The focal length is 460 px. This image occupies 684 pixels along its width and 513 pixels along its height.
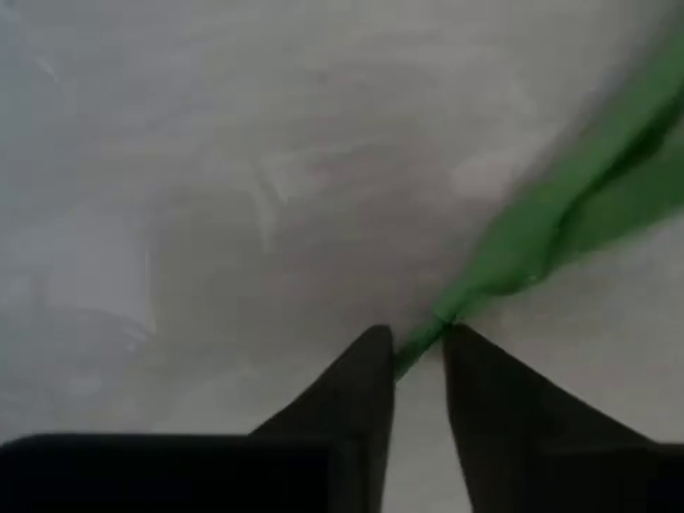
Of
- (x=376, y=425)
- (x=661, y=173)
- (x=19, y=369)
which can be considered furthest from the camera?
(x=19, y=369)

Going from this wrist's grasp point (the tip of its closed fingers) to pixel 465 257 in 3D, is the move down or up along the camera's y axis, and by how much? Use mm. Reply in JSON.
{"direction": "up", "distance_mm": 19}

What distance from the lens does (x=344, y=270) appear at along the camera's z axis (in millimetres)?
100

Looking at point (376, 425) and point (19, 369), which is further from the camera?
point (19, 369)

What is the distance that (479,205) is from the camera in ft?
0.306

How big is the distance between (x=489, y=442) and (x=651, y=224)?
57mm

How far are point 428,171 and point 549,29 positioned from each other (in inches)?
1.36

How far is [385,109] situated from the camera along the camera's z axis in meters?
0.090

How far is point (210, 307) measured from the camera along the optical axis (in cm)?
10.4

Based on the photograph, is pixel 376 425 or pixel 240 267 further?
pixel 240 267

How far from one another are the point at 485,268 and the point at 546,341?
2.2 cm

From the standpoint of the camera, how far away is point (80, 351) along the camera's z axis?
0.108 meters

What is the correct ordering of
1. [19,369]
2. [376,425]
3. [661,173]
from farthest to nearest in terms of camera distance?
[19,369] → [661,173] → [376,425]

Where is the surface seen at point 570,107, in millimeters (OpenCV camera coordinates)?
(45, -29, 87)

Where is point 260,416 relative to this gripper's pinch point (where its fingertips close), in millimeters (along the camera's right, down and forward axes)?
(-38, 18, 1)

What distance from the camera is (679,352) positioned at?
0.317 feet

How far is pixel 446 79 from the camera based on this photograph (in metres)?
0.087

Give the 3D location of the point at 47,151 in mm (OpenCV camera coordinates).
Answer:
(-59, -21, 98)

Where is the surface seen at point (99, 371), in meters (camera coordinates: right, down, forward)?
(-0.055, 0.026, 0.109)

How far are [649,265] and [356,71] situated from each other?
0.071 meters

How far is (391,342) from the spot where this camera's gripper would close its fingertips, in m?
0.017

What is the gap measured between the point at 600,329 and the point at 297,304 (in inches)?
2.59

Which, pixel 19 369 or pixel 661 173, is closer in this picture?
pixel 661 173

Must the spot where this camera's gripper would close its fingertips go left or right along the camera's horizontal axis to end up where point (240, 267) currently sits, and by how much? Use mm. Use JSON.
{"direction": "left", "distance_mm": 40}

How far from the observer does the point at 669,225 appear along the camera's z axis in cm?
9.0

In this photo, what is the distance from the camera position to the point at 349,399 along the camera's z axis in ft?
0.219

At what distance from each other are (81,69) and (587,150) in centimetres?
9.9
